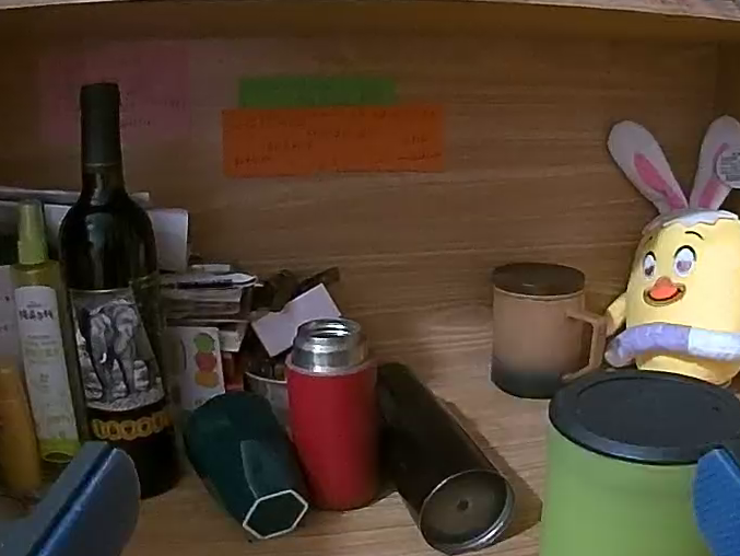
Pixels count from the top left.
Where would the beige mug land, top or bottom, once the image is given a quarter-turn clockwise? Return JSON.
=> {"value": "bottom"}
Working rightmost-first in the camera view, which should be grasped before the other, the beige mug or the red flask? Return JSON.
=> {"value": "the beige mug"}
